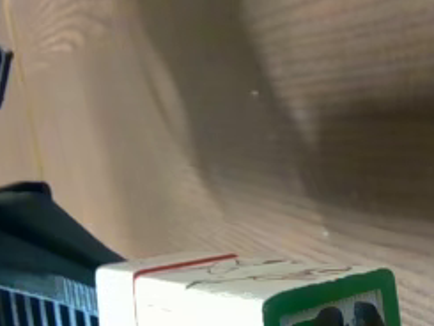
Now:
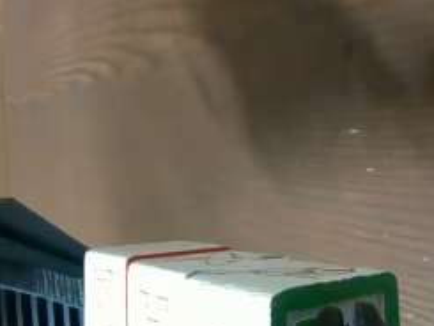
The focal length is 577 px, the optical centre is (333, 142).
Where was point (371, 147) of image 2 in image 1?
[269, 110]
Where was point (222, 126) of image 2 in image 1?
[162, 92]
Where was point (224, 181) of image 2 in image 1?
[171, 148]
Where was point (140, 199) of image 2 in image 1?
[120, 167]
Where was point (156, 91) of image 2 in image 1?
[114, 57]
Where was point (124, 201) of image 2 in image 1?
[111, 169]
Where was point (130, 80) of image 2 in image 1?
[95, 47]
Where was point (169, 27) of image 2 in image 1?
out of view
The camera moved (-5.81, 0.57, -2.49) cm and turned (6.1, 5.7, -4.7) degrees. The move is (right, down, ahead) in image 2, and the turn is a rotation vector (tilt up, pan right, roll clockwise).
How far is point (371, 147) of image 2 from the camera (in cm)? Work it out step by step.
In image 1: (269, 110)
Lens distortion: small
Without the rotation = (269, 110) rotated by (-6.1, -5.7, 4.7) degrees = (210, 164)
Parallax in x = 210 - 371 = -161 px
Pixels from centre = 210 - 333 = -123 px
Depth = (focal length * move right - pixels from centre * move ahead) / parallax = (577 * (-5.81) - (-123) * (-2.49)) / (-161) = (-3352.37 - 306.27) / (-161) = -3658.64 / (-161) = 22.7 cm
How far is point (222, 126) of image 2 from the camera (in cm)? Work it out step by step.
In image 1: (162, 92)
Lens distortion: small
Without the rotation = (162, 92) rotated by (-6.1, -5.7, 4.7) degrees = (101, 136)
Parallax in x = 101 - 222 = -121 px
Pixels from centre = 101 - 333 = -232 px
Depth = (focal length * move right - pixels from centre * move ahead) / parallax = (577 * (-5.81) - (-232) * (-2.49)) / (-121) = (-3352.37 - 577.68) / (-121) = -3930.05 / (-121) = 32.5 cm
